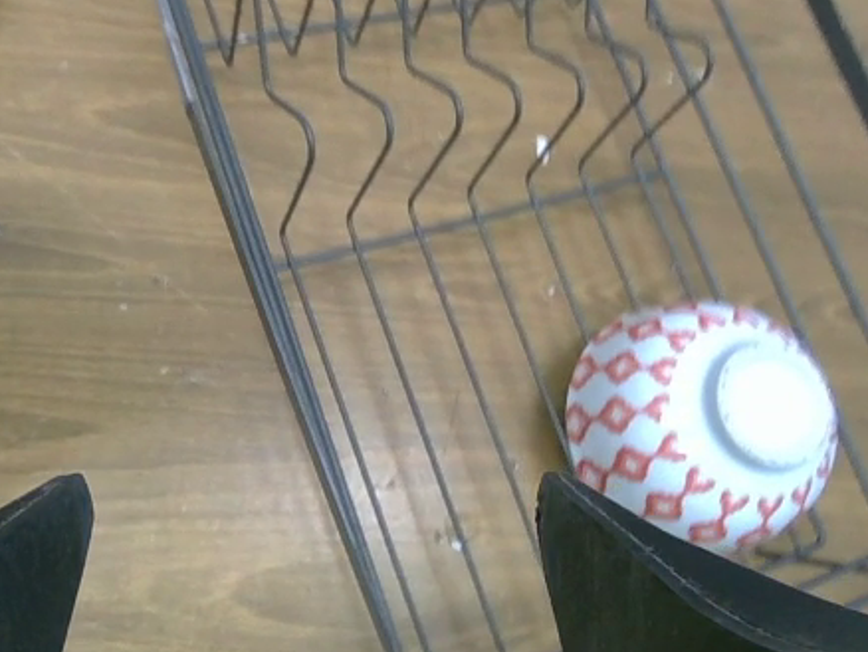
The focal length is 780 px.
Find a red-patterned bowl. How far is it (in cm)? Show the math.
Location: (700, 407)
Opposite edges: (581, 356), (827, 479)
Apparent span = √((827 − 581)² + (479 − 356)²) = 275 px
Real span ≈ 10.9 cm
Distance from the camera = focal length × real span ÷ apparent span = 780 × 10.9 ÷ 275 = 30.9 cm
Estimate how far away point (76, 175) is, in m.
0.35
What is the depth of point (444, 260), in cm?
37.3
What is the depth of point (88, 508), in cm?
15.1
